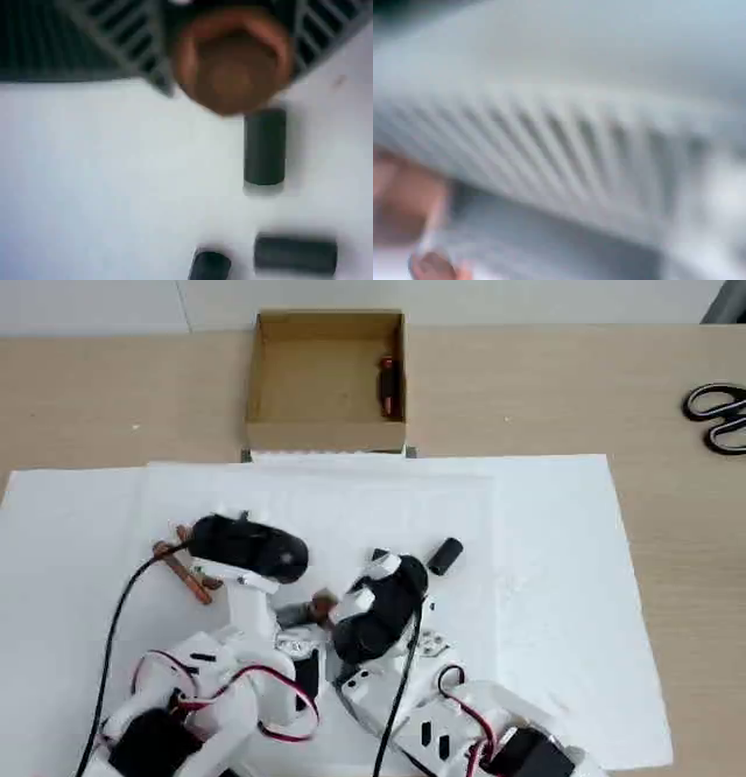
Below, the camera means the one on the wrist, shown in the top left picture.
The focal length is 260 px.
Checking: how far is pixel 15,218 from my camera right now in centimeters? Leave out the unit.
20
